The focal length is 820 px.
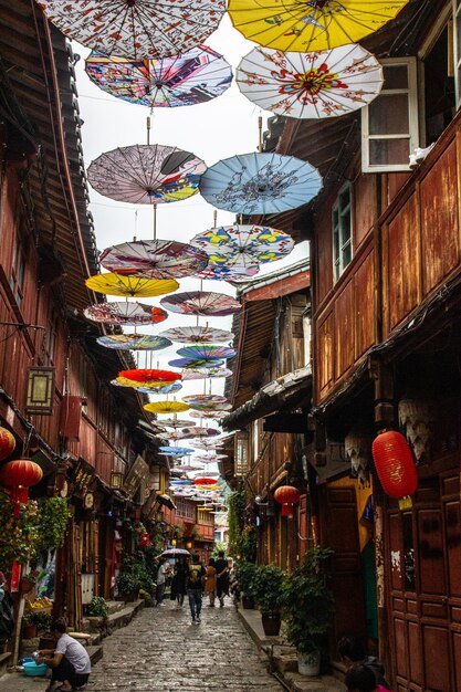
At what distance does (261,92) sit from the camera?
357 inches

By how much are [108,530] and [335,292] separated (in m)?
22.1

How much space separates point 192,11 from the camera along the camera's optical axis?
317 inches

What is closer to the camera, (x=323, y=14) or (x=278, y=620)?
(x=323, y=14)

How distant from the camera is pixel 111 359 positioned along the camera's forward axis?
26125 mm

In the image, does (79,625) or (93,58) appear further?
(79,625)

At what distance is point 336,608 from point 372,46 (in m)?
9.59

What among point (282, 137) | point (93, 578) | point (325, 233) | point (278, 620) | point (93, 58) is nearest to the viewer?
point (93, 58)

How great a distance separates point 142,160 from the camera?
1141 centimetres

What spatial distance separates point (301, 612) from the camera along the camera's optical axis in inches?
545

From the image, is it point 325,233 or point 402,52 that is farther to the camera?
point 325,233

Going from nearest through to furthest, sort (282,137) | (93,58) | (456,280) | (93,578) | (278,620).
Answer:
(456,280), (93,58), (282,137), (278,620), (93,578)

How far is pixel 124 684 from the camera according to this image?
13984mm

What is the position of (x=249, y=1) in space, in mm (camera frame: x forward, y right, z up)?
(7438, 171, 3141)

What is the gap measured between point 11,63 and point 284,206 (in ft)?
14.0

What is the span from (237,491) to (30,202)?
111ft

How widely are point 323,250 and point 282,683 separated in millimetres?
7713

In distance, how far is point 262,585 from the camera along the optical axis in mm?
19422

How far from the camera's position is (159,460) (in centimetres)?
4891

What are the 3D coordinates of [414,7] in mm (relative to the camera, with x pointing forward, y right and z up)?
(9688, 2180, 4025)

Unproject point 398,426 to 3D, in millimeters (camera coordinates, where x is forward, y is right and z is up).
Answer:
(11047, 2276, -1086)

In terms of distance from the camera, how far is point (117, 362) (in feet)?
86.3

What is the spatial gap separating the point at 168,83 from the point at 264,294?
36.4 ft
